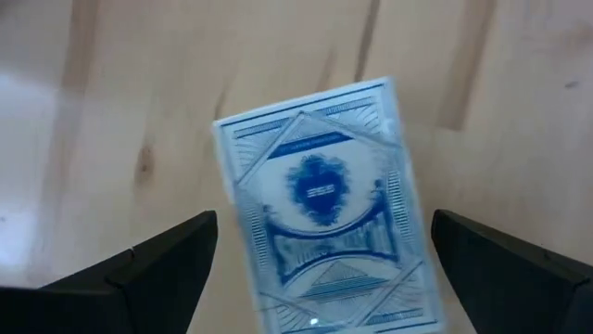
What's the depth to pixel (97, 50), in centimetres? 13.1 centimetres
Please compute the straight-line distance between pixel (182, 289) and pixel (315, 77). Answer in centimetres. 9.0 centimetres
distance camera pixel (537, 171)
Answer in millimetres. 116 millimetres
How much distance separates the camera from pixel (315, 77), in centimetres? 12.3 centimetres
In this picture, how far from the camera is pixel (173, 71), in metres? 0.128 metres
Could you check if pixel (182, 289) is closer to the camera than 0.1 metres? yes
